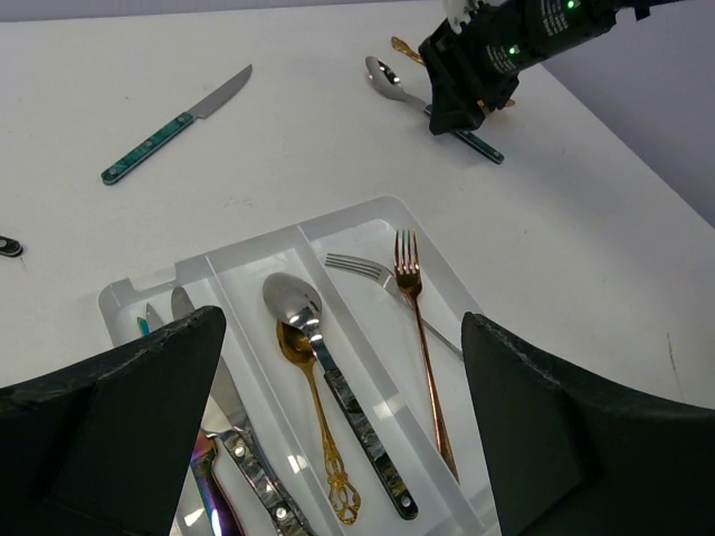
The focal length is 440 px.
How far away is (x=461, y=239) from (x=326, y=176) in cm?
15.3

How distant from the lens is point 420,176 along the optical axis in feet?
1.597

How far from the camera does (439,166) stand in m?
0.504

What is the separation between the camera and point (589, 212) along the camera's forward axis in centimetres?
52.3

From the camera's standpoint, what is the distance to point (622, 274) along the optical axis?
1.575ft

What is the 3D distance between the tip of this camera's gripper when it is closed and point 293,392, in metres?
0.194

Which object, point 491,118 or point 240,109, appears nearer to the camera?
point 240,109

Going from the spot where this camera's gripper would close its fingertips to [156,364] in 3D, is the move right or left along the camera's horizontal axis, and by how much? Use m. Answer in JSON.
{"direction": "left", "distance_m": 0.041}

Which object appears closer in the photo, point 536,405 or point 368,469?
point 536,405

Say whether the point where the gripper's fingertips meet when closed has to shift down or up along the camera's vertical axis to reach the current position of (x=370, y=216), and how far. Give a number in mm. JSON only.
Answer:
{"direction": "up", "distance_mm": 71}

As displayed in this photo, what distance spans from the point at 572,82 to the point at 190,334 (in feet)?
2.538

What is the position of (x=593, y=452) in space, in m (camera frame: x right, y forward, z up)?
(0.036, 0.066, -0.028)

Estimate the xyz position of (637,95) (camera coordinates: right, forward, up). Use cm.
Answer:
(40.8, 63.2, 25.8)

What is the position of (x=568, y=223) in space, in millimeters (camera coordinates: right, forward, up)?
(243, 503, 56)

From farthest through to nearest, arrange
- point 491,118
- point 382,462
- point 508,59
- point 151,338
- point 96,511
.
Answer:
point 491,118 > point 508,59 > point 382,462 > point 151,338 > point 96,511

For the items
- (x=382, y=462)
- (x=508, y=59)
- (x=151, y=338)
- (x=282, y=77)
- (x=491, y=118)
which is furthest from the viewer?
(x=491, y=118)

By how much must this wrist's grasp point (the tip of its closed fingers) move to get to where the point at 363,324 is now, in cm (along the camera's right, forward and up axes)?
(1.1, 22.0, -2.7)

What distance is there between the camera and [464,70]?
43.1 cm

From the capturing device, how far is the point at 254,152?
0.449 metres

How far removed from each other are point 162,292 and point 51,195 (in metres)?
0.135

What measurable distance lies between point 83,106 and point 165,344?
0.430 m

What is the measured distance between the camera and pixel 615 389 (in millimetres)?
83

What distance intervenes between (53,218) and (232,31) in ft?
1.107

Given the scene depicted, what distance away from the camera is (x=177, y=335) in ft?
0.376

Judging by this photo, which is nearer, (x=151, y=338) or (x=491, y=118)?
(x=151, y=338)

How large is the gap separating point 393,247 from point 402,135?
169 millimetres

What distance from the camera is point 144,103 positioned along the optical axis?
0.450m
